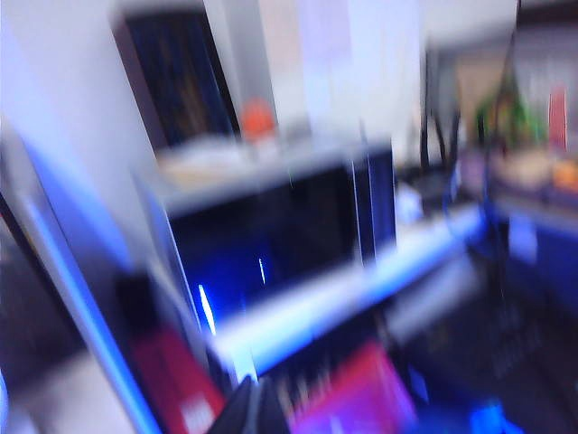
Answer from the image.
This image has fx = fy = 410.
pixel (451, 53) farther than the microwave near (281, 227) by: 54.2 cm
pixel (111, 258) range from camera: 105.3 cm
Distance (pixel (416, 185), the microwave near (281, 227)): 51.9 cm
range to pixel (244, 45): 115.1 cm
